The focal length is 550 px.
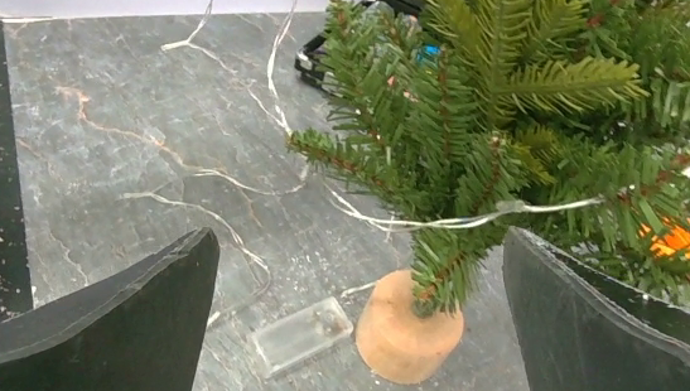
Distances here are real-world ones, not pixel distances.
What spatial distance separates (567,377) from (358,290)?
373 mm

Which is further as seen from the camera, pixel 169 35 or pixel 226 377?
pixel 169 35

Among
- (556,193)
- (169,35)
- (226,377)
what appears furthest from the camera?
(169,35)

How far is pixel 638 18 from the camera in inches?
7.67

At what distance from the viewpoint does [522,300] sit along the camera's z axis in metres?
0.133

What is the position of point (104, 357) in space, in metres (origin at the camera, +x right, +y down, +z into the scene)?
(-0.038, 0.026, 0.089)

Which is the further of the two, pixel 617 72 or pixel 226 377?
pixel 226 377

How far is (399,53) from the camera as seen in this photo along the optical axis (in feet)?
0.986

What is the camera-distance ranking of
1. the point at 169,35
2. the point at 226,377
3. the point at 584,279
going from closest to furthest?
1. the point at 584,279
2. the point at 226,377
3. the point at 169,35

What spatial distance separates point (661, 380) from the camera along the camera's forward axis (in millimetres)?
71

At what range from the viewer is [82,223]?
456 mm

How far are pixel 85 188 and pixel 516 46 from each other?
15.84 inches

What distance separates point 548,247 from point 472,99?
14.0 cm

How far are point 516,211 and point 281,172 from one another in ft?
1.147

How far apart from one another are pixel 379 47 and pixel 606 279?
0.731 feet

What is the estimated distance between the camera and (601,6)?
0.623 feet

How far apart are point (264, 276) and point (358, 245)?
96 millimetres

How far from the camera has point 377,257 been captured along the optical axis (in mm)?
502

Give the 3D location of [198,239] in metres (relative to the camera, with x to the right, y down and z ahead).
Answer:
(-0.036, 0.011, 0.138)

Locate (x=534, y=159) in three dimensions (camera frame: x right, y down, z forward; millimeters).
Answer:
(80, -15, 227)

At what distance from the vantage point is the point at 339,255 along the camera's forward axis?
1.622 feet

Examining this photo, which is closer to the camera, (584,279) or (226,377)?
(584,279)

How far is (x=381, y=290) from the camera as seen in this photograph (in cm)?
41.7
